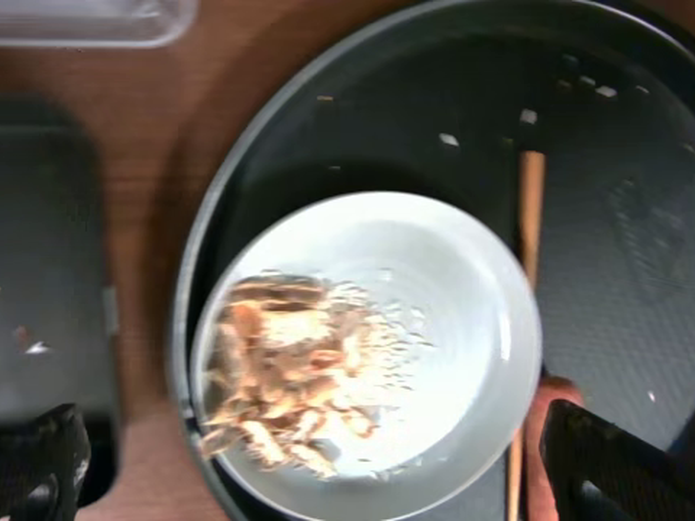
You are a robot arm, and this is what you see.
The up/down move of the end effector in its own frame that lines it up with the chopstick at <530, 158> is 1.0 cm up.
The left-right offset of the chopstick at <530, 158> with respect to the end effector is 11.7 cm to the right.
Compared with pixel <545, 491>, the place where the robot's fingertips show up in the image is higher.
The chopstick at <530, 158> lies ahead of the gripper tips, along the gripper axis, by 18.7 cm.
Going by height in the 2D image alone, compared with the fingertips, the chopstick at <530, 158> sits higher.
